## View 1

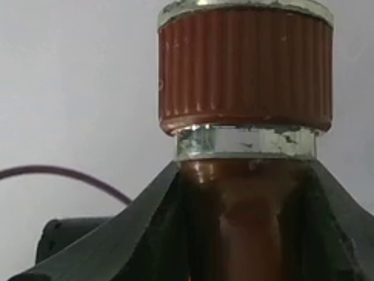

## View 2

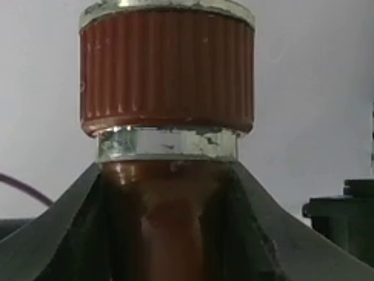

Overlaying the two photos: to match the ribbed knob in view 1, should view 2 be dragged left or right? Right.
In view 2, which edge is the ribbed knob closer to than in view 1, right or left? Left.
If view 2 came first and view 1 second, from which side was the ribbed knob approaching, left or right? Left.
